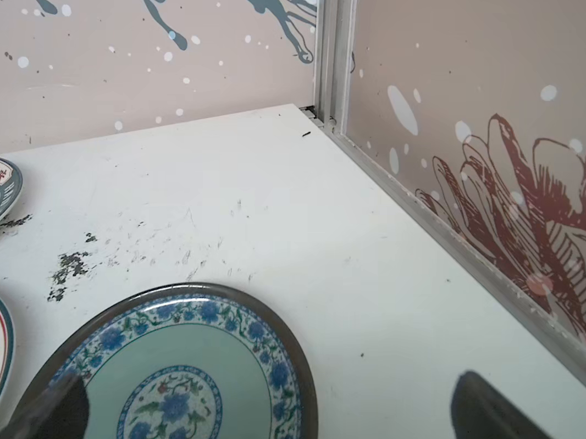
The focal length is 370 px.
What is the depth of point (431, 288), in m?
0.265
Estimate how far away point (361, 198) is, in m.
0.352
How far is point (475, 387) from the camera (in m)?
0.086
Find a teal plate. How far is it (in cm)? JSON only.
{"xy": [190, 364], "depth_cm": 21.9}
